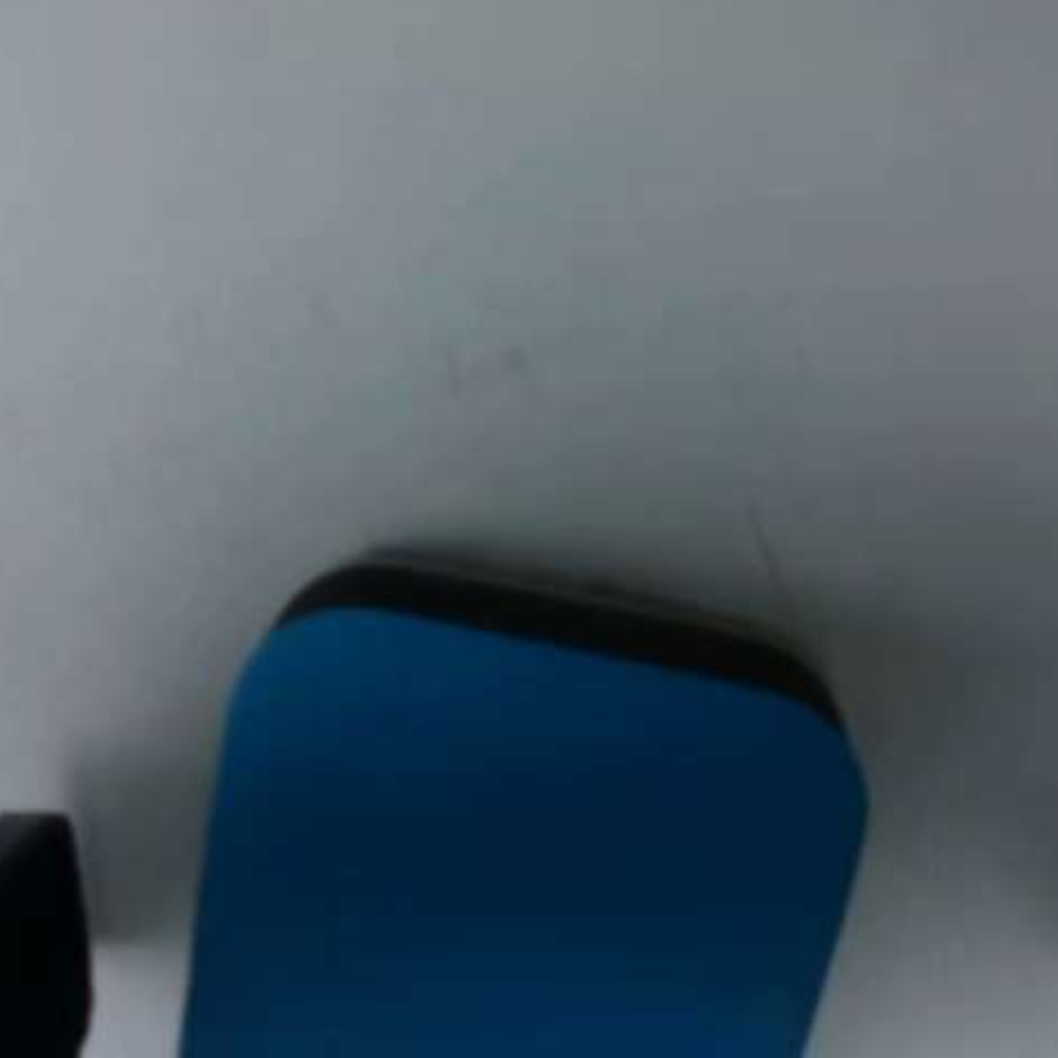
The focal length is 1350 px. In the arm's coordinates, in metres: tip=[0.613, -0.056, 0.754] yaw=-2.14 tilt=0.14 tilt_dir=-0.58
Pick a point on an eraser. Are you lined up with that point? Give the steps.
Eraser: at (535, 836)
Going straight down, the gripper lands at: (587, 866)
Error right in the picture ≈ -0.005 m
Error up in the picture ≈ 0.005 m
Picture right, in the arm's axes = (cos(yaw), sin(yaw)) = (cos(-2.14), sin(-2.14)) = (-0.539, -0.842)
Picture up, in the arm's axes = (-sin(yaw), cos(yaw)) = (0.842, -0.539)
Move = error right × picture right + error up × picture up = -0.005 × (-0.539, -0.842) + 0.005 × (0.842, -0.539) = (0.007, 0.002) m
Goal = tip + move = (0.613, -0.056) + (0.007, 0.002) = (0.620, -0.054) m
Length of the move = √(0.007² + 0.002²) = 0.007 m
Lined up (within 0.02 m)? 0.007 < 0.02, so yes
